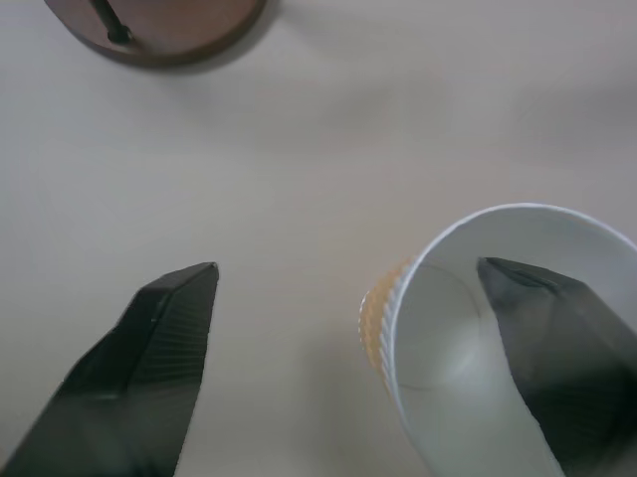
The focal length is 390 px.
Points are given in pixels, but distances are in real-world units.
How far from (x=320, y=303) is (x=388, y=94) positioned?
106mm

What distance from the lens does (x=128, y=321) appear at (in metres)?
0.066

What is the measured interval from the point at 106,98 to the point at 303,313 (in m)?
0.130

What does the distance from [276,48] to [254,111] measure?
3.4 centimetres

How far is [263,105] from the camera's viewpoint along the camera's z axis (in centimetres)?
18.3

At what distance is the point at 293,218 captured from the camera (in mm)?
176

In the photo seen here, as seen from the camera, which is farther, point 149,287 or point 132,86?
point 132,86

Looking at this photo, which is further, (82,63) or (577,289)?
(82,63)

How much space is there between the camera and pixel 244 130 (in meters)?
0.181

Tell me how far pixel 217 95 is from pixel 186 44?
2.6cm

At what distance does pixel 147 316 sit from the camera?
6.6cm

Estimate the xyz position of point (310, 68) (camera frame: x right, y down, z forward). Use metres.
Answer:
(-0.001, -0.082, 0.188)

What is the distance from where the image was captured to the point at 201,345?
0.085 metres

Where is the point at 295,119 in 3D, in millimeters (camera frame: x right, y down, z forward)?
(-8, -56, 184)

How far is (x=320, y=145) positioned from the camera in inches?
7.25

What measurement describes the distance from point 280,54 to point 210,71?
0.034 meters

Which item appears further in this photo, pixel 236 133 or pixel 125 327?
pixel 236 133

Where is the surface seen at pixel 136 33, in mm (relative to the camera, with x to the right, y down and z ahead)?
(-79, -92, 173)

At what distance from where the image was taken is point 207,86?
0.595ft

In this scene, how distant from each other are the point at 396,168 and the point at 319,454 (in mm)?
128

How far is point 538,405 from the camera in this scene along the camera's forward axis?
0.076 m
